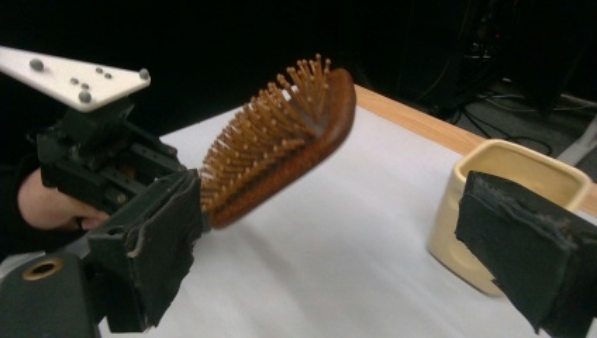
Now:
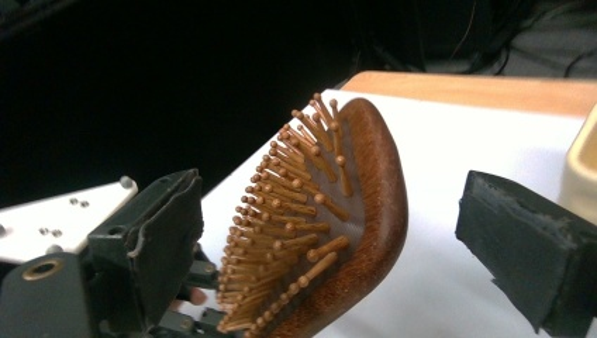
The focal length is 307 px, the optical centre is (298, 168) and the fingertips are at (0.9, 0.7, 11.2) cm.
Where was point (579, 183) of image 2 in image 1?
[454, 183]
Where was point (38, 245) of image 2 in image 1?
[70, 90]
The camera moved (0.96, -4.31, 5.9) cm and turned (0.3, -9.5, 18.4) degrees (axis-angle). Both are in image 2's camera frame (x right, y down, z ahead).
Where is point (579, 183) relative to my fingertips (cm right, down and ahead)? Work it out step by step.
Same point in image 1: (454, 183)
Lens distortion: small
Without the rotation = (454, 183) rotated by (-0.3, 9.5, -18.4) degrees = (520, 122)
Shift in y = 122 - 183 = -61 px
Pixels from centre = 122 - 168 = -46 px
Depth = (focal length * move down - pixels from centre * move ahead) / shift = (307 * (-4.31) - (-46) * 5.9) / (-61) = (-1323.17 - (-271.4)) / (-61) = -1051.77 / (-61) = 17.2 cm
Right of the camera ~ 15.9 cm
Down from the camera ~ 0.9 cm
Offset = (right, down, depth) - fingertips = (15.9, 0.9, 17.2) - (0.9, 0.7, 11.2) = (15.0, 0.2, 6.0) cm
If I closed now, would that point be between the fingertips? no
